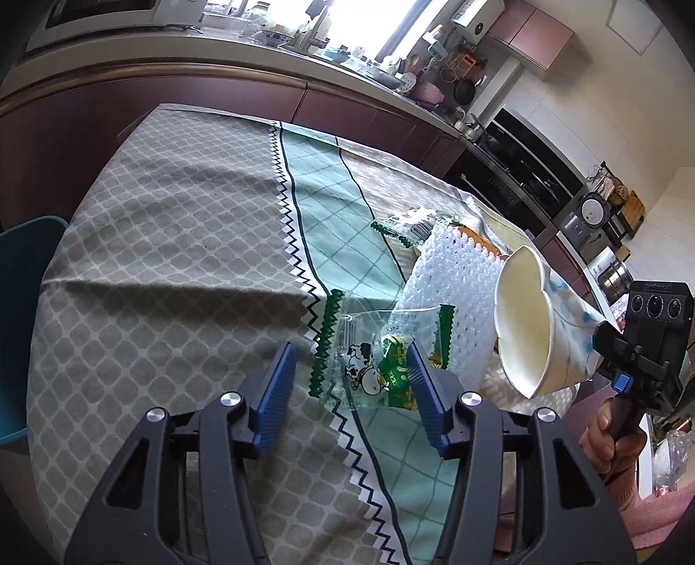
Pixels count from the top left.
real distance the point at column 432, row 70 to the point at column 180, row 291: 2.17 metres
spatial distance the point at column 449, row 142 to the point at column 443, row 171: 0.21 metres
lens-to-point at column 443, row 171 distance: 1.63 metres
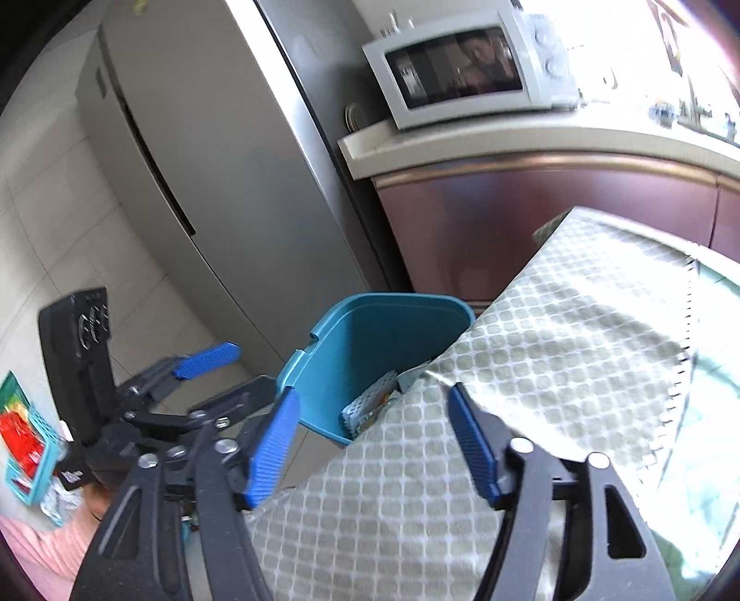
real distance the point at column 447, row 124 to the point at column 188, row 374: 0.63 metres
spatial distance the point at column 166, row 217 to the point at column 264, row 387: 0.86 metres
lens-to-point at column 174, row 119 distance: 0.40 metres
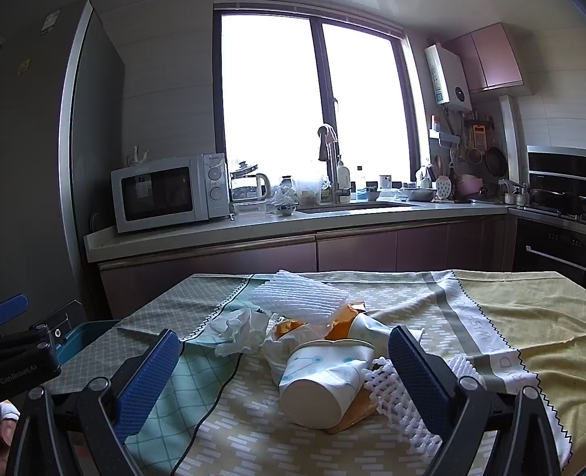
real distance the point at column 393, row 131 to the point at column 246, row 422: 1.96 metres
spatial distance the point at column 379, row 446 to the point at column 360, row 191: 1.42 metres
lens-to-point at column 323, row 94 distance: 1.46 metres
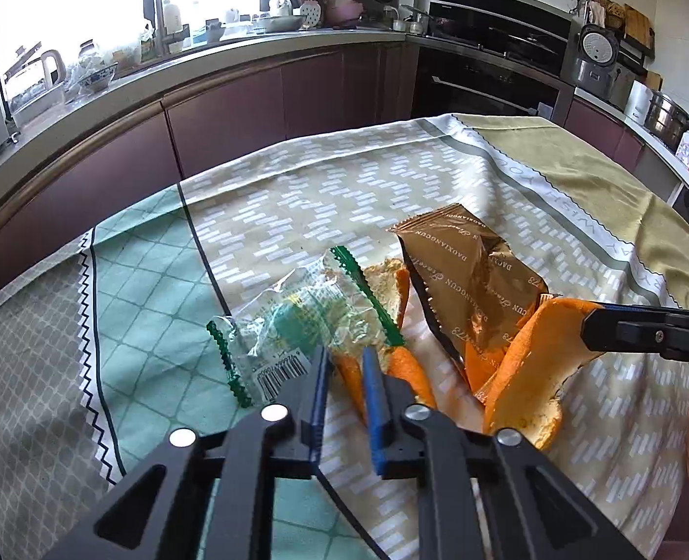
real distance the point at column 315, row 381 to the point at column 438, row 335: 0.07 metres
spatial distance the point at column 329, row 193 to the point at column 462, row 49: 1.53 metres
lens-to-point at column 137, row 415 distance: 0.11 metres
